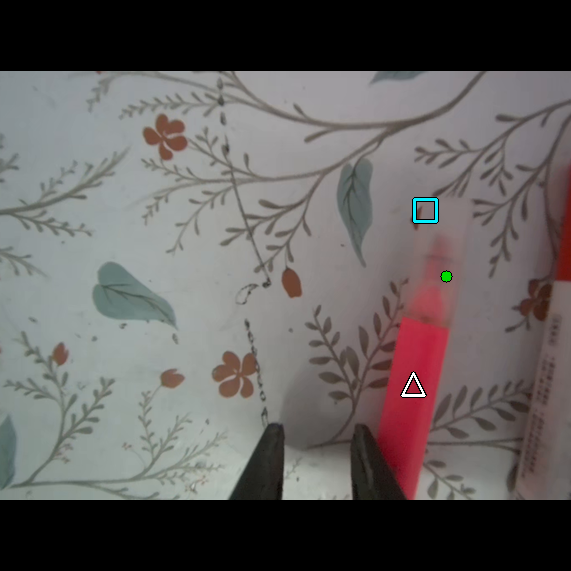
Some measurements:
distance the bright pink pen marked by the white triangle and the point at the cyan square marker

Roughly 5.3 cm

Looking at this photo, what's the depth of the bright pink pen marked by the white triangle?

Roughly 7.9 cm

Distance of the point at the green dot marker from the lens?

Roughly 8.7 cm

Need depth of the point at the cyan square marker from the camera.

Roughly 8.9 cm

